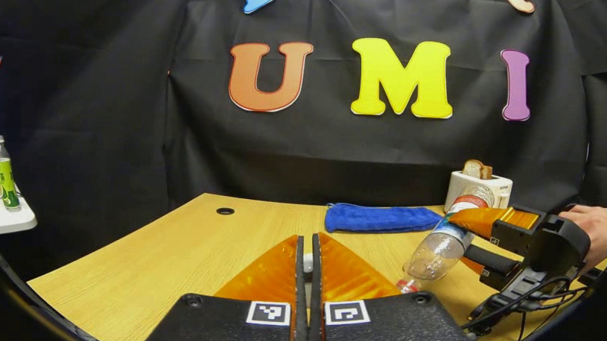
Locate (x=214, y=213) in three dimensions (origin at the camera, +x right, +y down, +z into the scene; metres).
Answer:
(-0.238, 0.139, 0.622)

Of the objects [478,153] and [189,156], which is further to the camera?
[189,156]

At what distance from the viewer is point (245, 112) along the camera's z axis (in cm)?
75.9

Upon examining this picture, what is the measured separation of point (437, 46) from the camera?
61.4 cm

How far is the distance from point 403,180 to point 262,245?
465 mm

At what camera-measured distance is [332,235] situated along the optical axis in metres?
0.560

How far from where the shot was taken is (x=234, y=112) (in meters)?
0.763

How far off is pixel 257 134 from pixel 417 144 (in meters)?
0.498

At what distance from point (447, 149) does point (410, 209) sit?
237 mm

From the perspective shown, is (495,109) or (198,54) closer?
(495,109)

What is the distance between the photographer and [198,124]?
0.786 meters

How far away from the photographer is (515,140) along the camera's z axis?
23.78 inches

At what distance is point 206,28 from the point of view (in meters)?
0.749

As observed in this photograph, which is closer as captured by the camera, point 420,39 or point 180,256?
point 180,256

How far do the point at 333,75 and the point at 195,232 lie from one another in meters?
0.639

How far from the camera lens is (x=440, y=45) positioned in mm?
611

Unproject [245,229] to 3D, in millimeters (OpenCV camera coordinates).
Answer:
(-137, 163, 555)
